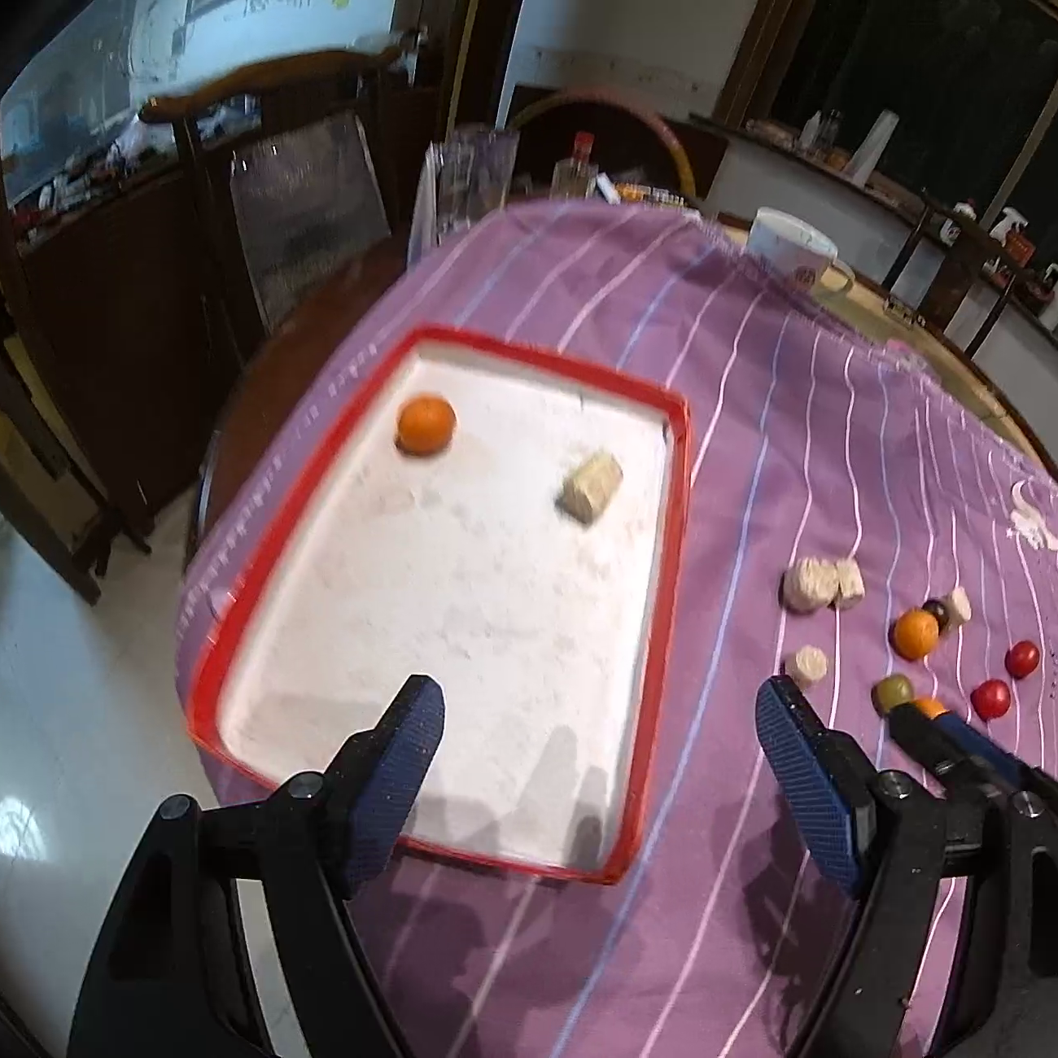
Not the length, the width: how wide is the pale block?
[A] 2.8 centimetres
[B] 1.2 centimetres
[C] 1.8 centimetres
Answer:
[A]
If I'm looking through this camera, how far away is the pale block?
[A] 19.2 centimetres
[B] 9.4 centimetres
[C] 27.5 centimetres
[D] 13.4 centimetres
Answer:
[C]
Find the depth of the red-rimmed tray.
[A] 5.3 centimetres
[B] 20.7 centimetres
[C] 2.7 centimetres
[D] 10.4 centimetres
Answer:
[B]
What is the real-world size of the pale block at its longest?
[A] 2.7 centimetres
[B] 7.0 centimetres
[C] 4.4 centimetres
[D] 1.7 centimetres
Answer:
[C]
